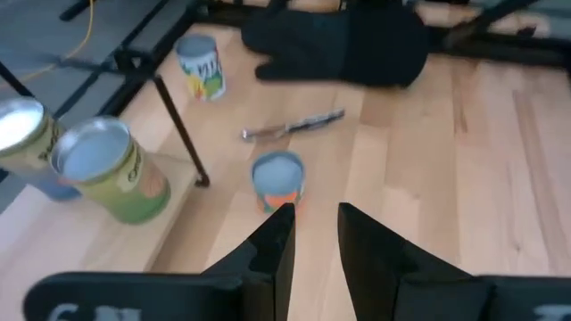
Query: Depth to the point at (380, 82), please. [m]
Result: 0.478
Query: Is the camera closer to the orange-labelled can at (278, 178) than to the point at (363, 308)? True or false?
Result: False
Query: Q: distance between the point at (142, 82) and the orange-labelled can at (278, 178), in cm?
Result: 34.4
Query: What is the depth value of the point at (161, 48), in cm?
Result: 54.8
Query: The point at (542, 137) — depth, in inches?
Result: 16.6
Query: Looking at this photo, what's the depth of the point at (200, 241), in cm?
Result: 35.0
